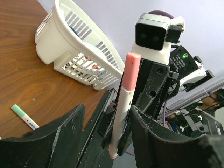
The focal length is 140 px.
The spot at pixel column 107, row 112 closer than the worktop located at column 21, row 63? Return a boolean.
False
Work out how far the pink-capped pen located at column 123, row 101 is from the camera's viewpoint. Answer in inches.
5.0 in.
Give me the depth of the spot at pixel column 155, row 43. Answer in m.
0.187 m.
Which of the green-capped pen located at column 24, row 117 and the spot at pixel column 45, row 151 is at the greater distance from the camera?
The green-capped pen located at column 24, row 117.
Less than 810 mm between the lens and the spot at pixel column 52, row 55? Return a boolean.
True
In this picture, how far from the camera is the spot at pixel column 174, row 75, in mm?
189 mm.
